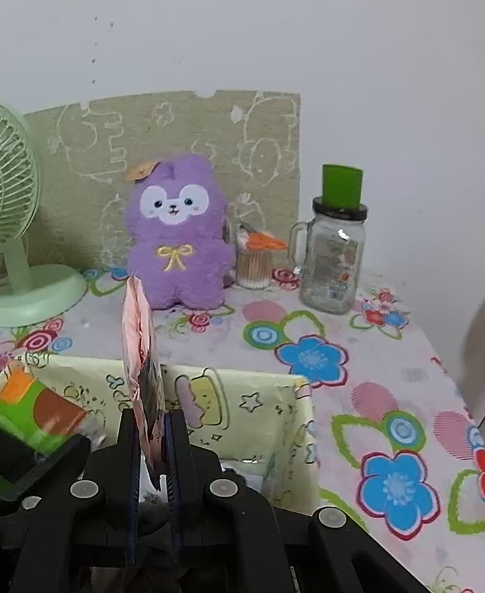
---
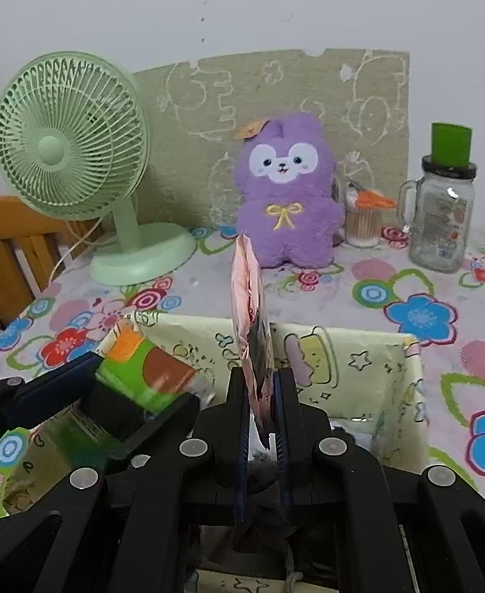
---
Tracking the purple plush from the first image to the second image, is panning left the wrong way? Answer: yes
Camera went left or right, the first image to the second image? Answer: left
